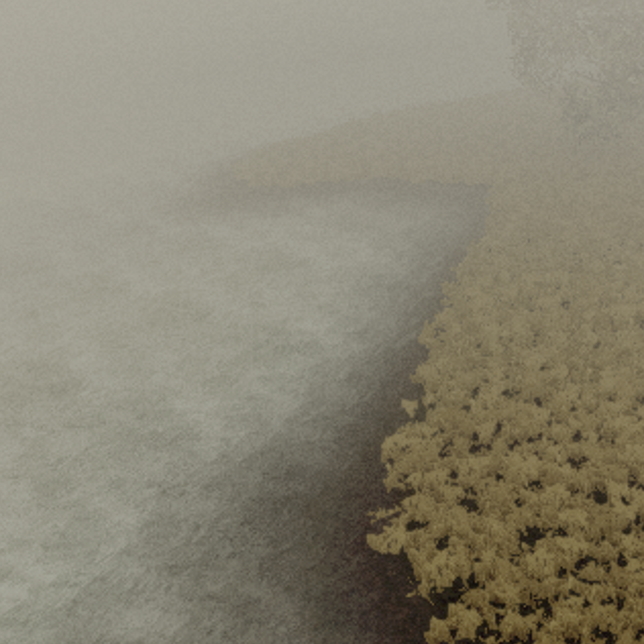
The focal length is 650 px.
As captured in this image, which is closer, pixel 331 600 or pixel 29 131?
pixel 331 600

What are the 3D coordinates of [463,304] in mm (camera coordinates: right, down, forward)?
(4773, -601, 21268)

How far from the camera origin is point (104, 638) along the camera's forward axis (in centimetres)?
1352

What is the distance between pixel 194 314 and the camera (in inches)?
996

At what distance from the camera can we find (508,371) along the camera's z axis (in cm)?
1829

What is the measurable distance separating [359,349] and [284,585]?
8821 millimetres

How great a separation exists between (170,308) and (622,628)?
19.4 metres

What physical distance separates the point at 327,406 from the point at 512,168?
2196cm

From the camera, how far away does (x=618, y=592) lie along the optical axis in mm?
11474

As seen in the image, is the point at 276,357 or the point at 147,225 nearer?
the point at 276,357

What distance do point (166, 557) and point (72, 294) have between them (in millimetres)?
16242

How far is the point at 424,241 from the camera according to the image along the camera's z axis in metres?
28.3

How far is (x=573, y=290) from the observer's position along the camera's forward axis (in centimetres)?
2145

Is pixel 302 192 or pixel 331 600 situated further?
pixel 302 192

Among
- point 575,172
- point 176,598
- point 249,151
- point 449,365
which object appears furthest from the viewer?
point 249,151

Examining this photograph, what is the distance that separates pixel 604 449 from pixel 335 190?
25363mm

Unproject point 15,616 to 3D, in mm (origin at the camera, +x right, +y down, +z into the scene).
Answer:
(-5665, 5589, 14502)

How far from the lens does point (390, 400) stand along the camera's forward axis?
18.2 meters

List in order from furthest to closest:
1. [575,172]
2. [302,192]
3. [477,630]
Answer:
[302,192] > [575,172] > [477,630]
